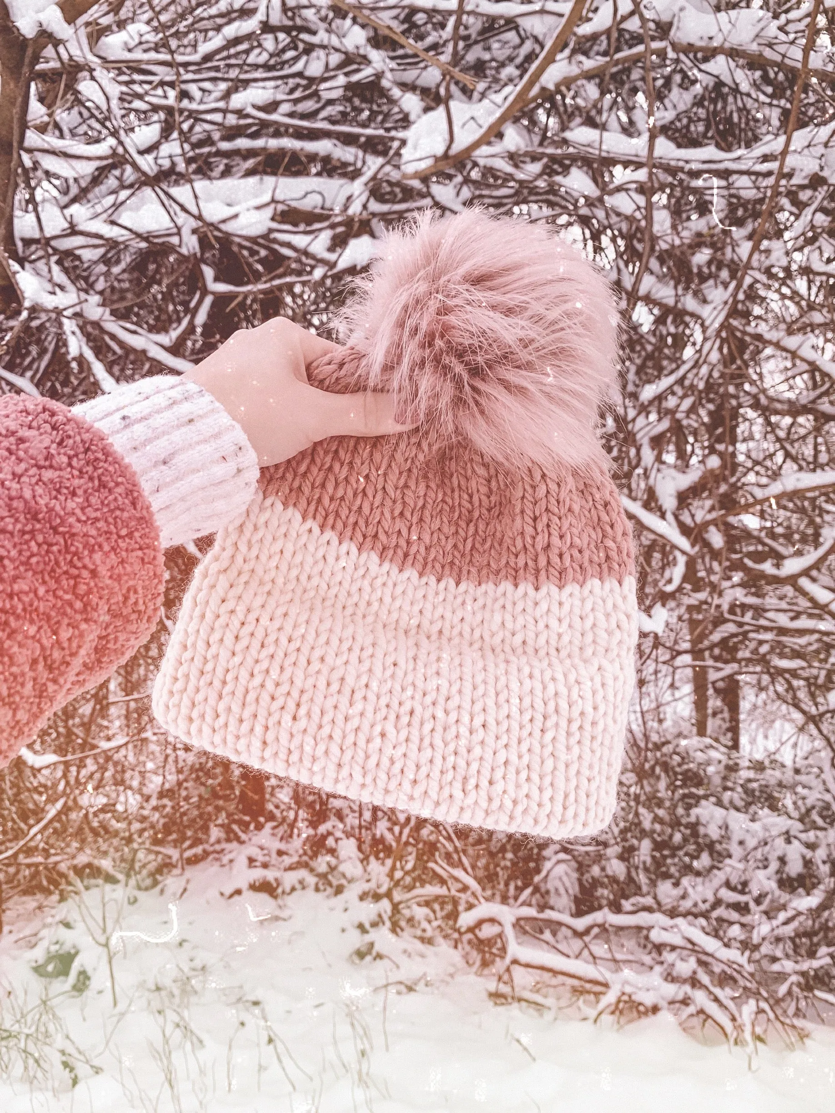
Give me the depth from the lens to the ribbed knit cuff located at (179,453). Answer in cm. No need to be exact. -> About 35 centimeters.
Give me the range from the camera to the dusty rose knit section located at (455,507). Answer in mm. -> About 413 millimeters.
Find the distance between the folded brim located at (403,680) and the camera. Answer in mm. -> About 412 millimeters.
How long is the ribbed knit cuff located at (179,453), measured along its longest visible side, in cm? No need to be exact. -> About 8 centimeters.
